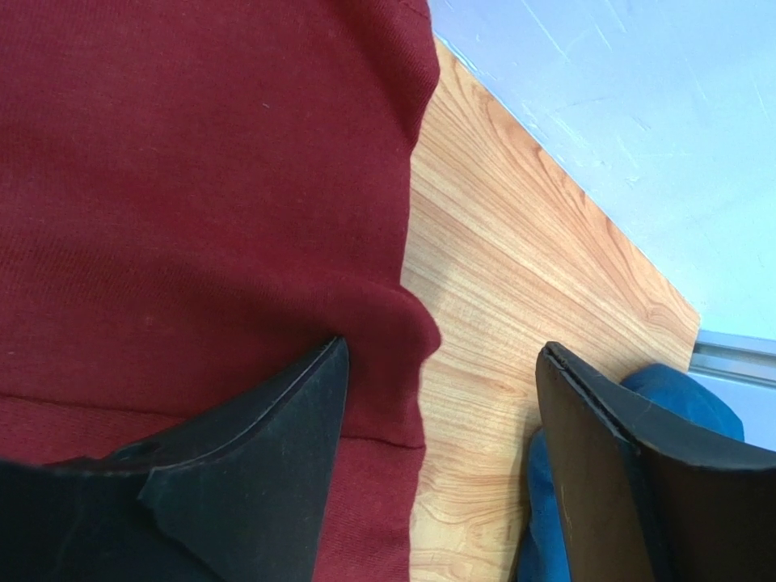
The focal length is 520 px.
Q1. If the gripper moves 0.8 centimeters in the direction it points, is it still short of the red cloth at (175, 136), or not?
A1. yes

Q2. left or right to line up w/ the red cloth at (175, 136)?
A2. To reach the red cloth at (175, 136), the hand has to go left.

